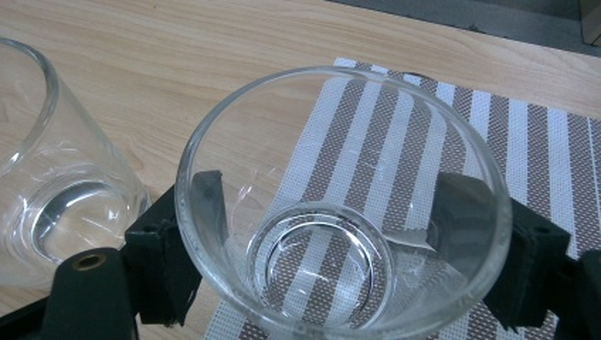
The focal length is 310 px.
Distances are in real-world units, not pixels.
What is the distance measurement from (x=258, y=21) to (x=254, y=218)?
173 millimetres

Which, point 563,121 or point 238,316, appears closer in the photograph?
point 238,316

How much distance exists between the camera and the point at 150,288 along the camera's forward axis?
6.9 cm

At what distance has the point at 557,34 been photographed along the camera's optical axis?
112.2 cm

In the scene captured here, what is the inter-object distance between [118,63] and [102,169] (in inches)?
4.85

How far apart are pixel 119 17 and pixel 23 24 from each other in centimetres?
7.3

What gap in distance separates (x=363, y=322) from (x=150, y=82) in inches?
7.57

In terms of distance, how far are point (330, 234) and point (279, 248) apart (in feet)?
0.08

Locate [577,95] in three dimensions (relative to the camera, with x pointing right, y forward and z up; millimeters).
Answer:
(180, 197, 48)

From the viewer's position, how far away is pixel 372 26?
234 millimetres

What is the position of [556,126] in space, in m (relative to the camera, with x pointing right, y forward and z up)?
(0.156, 0.184, 0.026)

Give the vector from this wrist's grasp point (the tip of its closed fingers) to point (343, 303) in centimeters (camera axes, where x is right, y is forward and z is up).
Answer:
(0.9, 0.8, -4.4)

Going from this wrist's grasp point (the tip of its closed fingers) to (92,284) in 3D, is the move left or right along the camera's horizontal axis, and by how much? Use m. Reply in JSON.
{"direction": "left", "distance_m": 0.047}

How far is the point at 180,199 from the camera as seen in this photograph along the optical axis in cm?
7.1

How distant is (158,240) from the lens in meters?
0.07

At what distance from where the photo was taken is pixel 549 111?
0.19 meters

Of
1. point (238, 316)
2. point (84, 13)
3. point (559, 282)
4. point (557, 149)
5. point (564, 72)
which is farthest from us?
point (84, 13)

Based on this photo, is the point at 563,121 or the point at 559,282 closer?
the point at 559,282

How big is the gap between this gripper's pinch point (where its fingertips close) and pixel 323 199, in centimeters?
3.2

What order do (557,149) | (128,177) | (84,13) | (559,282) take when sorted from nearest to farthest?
(559,282) < (128,177) < (557,149) < (84,13)

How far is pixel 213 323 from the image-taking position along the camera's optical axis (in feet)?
0.43

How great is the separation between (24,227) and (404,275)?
0.554ft

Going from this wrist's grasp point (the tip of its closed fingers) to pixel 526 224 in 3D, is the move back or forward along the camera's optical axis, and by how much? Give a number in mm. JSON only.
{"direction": "back", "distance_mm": 43}

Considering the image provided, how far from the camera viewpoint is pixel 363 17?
0.24 metres

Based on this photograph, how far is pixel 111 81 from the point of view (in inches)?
8.15

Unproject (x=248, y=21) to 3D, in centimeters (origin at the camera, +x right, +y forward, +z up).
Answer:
(-3.9, 23.8, 11.5)
